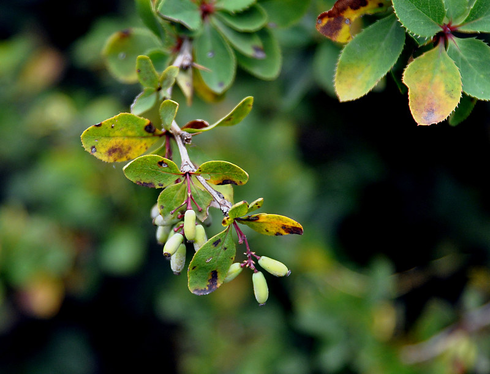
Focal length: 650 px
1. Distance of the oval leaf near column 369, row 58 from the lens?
0.20 m.
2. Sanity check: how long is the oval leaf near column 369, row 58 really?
0.03 m.
